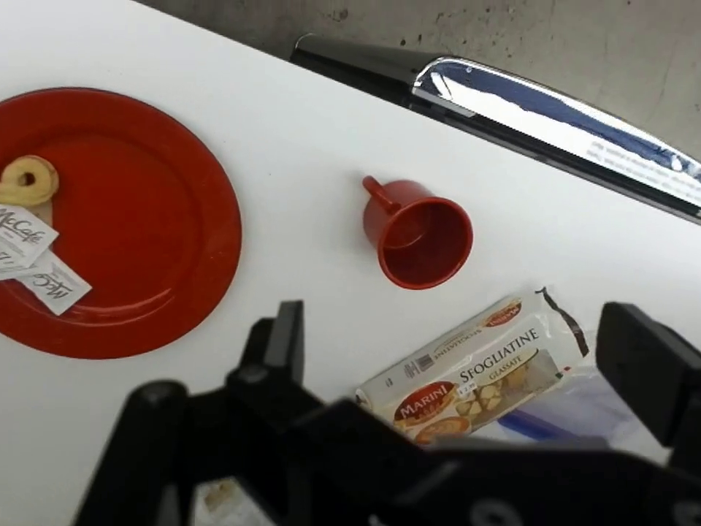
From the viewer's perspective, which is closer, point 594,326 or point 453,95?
point 453,95

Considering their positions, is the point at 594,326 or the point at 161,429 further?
the point at 594,326

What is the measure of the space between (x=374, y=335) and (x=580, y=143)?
34.7cm

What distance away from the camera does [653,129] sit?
1589 mm

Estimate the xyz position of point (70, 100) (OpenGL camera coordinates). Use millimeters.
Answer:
(-232, 135, -442)

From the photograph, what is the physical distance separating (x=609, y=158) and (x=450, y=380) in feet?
1.128

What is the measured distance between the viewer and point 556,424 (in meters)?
0.727

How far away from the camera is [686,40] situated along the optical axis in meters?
1.503

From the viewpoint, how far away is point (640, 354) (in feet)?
0.461

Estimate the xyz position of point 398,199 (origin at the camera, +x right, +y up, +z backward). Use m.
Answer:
(0.044, 0.060, -0.499)

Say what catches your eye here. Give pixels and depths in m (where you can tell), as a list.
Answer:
- round red plate (131, 216): 0.494 m
- pale ring-shaped biscuit (15, 191)
- film-wrapped pastry packet (475, 367)
- white desk (296, 146): 0.505 m

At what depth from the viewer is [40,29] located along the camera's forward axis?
16.80 inches

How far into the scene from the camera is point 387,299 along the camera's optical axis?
59.5 cm

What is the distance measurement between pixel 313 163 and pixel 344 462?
449 mm

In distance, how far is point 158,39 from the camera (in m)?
0.446

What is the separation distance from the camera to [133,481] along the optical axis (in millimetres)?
84

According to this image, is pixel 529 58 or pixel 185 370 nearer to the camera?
pixel 185 370

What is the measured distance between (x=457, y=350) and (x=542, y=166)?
225 mm
